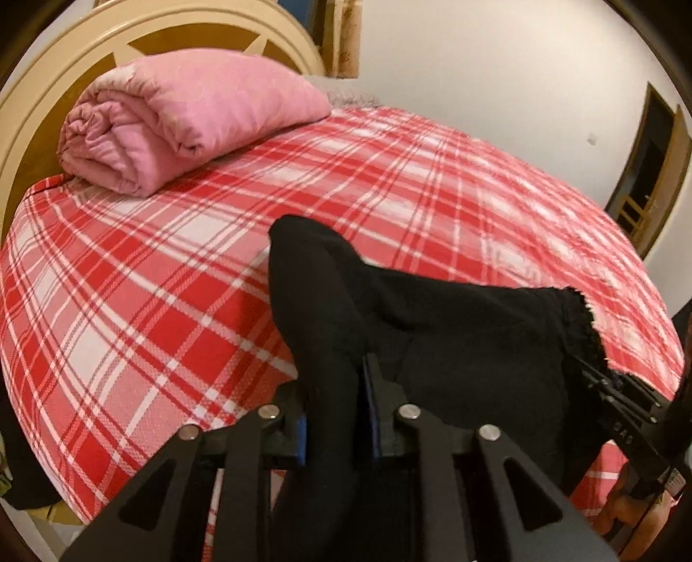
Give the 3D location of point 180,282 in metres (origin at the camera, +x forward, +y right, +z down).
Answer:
(0.198, -0.135, -0.011)

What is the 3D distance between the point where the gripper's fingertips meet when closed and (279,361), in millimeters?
55

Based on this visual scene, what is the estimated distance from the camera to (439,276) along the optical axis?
0.246 m

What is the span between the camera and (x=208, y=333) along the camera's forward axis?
17.3cm

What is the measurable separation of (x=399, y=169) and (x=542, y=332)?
0.377m

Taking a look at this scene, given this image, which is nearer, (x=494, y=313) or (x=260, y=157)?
(x=494, y=313)

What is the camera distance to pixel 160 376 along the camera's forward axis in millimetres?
147

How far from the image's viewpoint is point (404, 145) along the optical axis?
0.549m

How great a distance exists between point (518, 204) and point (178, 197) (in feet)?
2.057

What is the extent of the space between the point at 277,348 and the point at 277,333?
1.2cm

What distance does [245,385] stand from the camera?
0.506 feet

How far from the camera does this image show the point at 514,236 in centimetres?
34.4

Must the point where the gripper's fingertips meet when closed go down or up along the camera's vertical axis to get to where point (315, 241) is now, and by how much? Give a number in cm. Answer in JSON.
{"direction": "up", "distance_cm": 6.6}

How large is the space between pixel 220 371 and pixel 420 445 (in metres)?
0.139

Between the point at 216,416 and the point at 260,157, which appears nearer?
the point at 216,416

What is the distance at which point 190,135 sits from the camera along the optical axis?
24.2cm

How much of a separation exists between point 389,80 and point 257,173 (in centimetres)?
158.2

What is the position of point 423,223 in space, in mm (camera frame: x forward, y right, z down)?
(309, 106, -88)

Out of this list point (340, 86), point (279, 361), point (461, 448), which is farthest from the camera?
point (340, 86)

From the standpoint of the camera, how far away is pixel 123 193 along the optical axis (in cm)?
27.7

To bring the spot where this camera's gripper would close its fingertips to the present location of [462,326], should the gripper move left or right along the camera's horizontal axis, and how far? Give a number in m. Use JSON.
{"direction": "right", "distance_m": 0.081}

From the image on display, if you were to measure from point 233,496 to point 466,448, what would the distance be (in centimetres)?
6.5

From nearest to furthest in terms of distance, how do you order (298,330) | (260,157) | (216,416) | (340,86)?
1. (298,330)
2. (216,416)
3. (260,157)
4. (340,86)

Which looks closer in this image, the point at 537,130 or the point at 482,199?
the point at 482,199

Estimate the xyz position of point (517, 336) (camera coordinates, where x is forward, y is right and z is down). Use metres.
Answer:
(0.151, 0.124, 0.029)

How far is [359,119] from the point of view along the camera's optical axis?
0.683 m

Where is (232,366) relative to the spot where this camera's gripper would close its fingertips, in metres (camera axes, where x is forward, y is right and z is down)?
(0.030, -0.070, 0.013)
